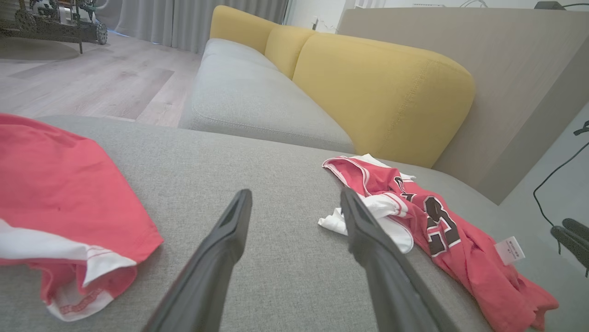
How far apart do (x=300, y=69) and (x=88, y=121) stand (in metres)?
1.345

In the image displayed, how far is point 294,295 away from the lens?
20.6 centimetres

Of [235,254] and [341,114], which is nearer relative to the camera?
[235,254]

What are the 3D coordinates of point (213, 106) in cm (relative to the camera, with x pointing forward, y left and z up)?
(63.6, 23.0, 19.6)

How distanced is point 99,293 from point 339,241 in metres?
0.229

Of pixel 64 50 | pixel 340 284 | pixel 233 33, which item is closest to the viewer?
pixel 340 284

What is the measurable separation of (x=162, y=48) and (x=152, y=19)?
1.459ft

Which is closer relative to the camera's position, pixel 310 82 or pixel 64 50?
pixel 310 82

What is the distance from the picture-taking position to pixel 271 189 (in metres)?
0.320

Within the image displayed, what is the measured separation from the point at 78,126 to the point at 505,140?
1.056 metres

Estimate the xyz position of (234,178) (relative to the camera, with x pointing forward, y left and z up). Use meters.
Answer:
(0.317, 0.084, -0.003)

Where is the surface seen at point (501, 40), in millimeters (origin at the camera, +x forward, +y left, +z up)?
(707, -686, 448)

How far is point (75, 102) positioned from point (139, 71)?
0.856 m

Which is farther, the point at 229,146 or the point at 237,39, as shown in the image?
the point at 237,39

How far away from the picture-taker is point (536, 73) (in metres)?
0.616

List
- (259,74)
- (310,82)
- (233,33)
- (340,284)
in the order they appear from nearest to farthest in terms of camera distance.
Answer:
1. (340,284)
2. (259,74)
3. (310,82)
4. (233,33)

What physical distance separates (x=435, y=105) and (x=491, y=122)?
0.215 meters

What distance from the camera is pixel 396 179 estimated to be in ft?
1.243

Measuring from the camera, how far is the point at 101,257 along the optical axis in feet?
0.428

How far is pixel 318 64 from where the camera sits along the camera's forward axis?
126.0cm

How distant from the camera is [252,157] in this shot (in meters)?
0.386

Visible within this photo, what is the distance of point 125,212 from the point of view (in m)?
0.199

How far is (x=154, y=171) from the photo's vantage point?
11.15 inches
